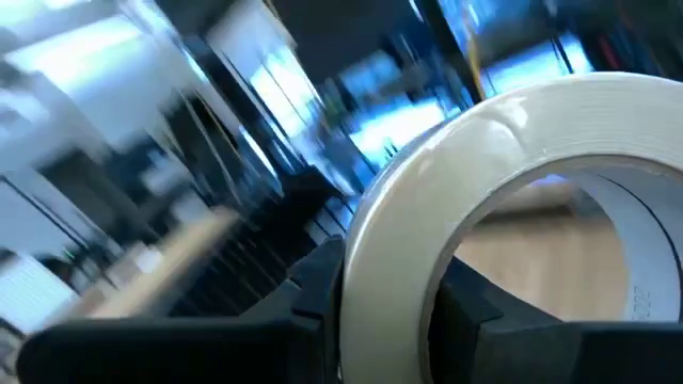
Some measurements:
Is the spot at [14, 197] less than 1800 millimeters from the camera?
no
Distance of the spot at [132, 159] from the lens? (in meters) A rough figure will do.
about 2.68 meters
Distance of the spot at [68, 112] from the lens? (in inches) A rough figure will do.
about 98 inches
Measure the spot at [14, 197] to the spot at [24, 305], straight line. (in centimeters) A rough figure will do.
about 75 centimeters
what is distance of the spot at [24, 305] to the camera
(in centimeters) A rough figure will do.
about 231 centimeters
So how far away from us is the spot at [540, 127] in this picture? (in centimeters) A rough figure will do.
about 8 centimeters
